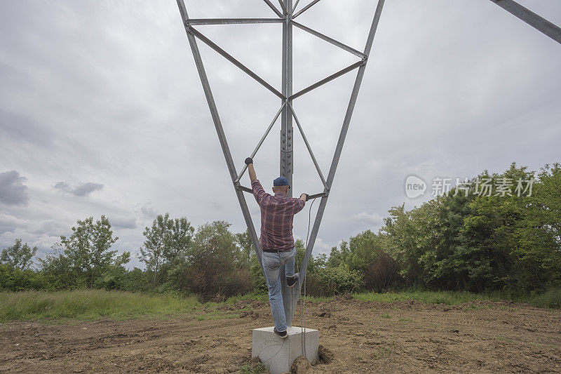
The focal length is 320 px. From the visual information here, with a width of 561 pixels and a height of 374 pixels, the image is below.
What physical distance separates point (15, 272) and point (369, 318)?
21.9m

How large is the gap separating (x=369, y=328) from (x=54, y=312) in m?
10.2

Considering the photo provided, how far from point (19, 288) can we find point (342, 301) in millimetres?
18887

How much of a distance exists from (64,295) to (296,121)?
12770mm

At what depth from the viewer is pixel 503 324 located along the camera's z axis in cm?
790

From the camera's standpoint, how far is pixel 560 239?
12258 mm

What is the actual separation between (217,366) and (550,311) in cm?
1110

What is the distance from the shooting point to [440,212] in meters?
17.8

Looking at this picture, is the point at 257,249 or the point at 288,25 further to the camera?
the point at 288,25

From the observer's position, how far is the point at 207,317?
32.1 ft

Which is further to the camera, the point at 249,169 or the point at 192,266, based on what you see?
the point at 192,266

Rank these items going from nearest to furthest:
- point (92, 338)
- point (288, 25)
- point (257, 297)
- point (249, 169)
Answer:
1. point (249, 169)
2. point (288, 25)
3. point (92, 338)
4. point (257, 297)

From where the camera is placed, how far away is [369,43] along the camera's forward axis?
5074mm

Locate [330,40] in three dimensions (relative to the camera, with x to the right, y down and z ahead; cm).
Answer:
(79, -230, 509)

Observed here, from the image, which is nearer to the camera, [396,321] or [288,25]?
[288,25]

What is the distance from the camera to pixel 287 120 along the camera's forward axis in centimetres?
472

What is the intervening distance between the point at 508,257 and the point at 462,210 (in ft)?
9.92

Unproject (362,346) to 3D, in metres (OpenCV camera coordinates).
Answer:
(1.29, 2.49, 5.05)

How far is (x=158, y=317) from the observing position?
10258 millimetres

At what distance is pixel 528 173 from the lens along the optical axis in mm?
15062

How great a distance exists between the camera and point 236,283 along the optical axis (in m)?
17.1

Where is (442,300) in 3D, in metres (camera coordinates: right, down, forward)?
(6.75, 4.72, 13.45)

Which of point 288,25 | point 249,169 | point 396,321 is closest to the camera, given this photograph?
point 249,169
